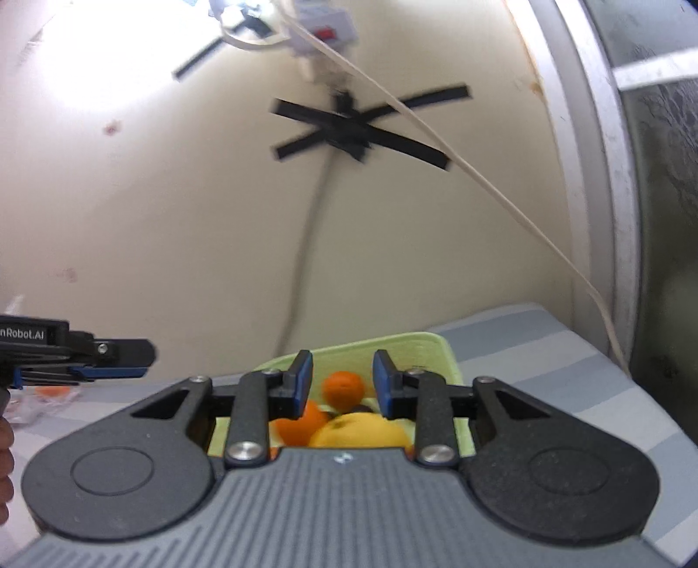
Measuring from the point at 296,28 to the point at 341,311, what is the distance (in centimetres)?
33.1

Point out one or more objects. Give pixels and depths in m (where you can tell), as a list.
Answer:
- power strip (324, 21): 0.247 m
- small orange (343, 386): 0.265 m
- dark fruit (364, 408)
- basket (419, 341): 0.270 m
- yellow fruit (361, 431): 0.165 m
- black tape cross (361, 130): 0.336 m

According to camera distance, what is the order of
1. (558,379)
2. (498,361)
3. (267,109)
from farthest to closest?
(267,109)
(498,361)
(558,379)

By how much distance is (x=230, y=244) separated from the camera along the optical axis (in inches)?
15.57

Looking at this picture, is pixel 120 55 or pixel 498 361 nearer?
pixel 498 361

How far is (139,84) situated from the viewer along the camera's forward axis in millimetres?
335

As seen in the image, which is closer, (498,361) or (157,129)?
(498,361)

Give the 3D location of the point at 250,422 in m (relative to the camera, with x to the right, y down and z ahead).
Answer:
(-0.021, 0.032, 0.067)

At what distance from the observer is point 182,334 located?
1.455 feet

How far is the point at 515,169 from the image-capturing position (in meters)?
0.337

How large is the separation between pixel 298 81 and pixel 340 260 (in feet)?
0.732

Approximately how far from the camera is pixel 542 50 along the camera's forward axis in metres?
0.256

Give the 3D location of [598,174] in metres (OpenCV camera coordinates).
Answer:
(0.309, -0.126, 0.282)

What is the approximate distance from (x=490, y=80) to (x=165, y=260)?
487 mm

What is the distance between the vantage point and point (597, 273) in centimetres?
32.2

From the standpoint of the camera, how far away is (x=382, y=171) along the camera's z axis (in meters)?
0.355

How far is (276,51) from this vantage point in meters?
0.318

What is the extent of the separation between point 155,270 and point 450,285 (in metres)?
0.405
